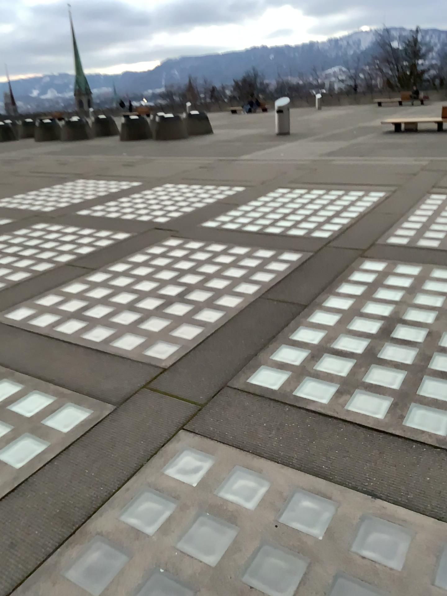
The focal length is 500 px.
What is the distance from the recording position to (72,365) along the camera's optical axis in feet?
9.72

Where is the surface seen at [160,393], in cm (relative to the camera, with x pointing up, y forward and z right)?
(-54, 262, -33)

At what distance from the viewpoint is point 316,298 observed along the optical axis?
362 cm

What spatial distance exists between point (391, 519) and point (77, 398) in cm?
164

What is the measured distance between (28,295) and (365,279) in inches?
107

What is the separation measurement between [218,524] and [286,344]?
1.38m

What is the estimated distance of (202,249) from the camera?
4918 millimetres

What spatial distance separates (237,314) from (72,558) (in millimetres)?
2017

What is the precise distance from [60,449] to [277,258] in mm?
2764

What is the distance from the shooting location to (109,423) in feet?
7.88

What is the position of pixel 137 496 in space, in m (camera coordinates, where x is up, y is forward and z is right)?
(-0.81, 1.97, -0.34)

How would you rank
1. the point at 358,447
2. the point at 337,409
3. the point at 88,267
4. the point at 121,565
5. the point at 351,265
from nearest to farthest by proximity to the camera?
the point at 121,565 < the point at 358,447 < the point at 337,409 < the point at 351,265 < the point at 88,267

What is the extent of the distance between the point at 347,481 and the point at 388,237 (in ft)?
10.8

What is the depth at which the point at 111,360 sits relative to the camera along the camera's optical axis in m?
2.98

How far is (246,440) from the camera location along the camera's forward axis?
2.22m

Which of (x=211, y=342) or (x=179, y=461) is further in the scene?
(x=211, y=342)

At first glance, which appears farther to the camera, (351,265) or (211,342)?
(351,265)

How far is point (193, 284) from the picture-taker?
4090 millimetres

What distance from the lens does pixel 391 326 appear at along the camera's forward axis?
3131mm

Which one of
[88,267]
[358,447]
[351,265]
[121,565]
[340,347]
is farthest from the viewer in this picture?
[88,267]

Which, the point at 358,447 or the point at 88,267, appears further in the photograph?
the point at 88,267

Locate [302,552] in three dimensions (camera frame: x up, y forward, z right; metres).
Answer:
(-0.88, 1.67, 0.27)

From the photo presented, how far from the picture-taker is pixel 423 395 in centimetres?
242
